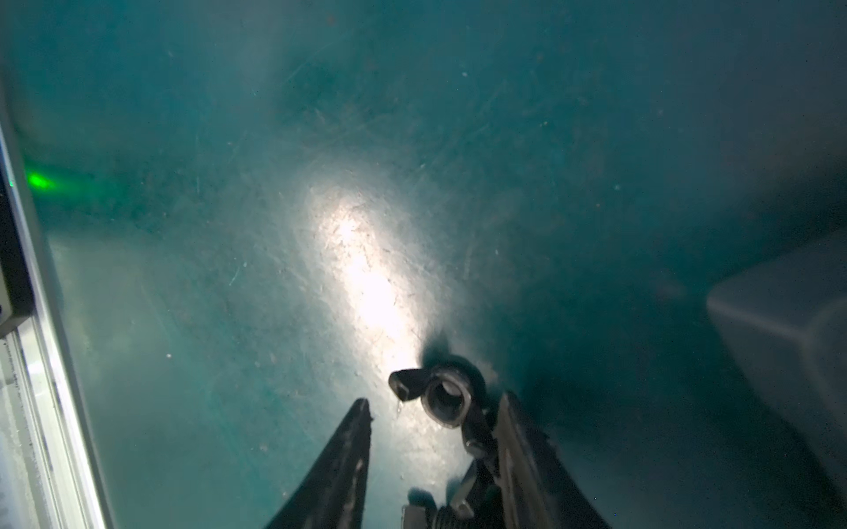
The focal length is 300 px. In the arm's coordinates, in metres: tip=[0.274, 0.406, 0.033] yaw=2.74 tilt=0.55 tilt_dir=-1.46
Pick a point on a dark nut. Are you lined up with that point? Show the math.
Dark nut: at (446, 395)
Going straight down, the gripper lands at: (446, 407)
Error right in the picture: about 0.000 m
Error up in the picture: about 0.003 m
Picture right, in the arm's axes = (cos(yaw), sin(yaw)) = (cos(2.74), sin(2.74)) = (-0.920, 0.391)
Picture up, in the arm's axes = (-sin(yaw), cos(yaw)) = (-0.391, -0.920)
Move = error right * picture right + error up * picture up = 0.000 * (-0.920, 0.391) + 0.003 * (-0.391, -0.920) = (-0.001, -0.003) m
New position = tip + move = (0.274, 0.406) + (-0.001, -0.003) = (0.273, 0.403) m
Distance to move = sqrt((-0.001)^2 + (-0.003)^2) = 0.003 m
Lined up (within 0.02 m)? 0.003 < 0.02, so yes
